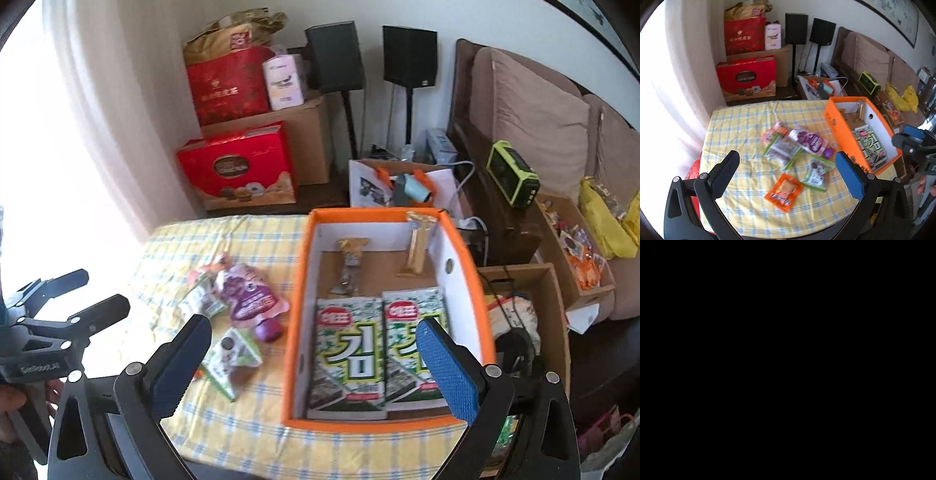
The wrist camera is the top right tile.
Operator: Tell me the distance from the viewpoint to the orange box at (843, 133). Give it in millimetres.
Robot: 261 millimetres
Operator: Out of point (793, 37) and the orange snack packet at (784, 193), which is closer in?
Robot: The orange snack packet at (784, 193)
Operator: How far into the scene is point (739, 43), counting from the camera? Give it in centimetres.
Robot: 47.6 centimetres
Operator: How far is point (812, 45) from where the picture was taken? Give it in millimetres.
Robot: 843 millimetres
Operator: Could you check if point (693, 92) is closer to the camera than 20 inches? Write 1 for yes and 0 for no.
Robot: 1
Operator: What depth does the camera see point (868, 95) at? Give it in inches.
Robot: 20.8 inches
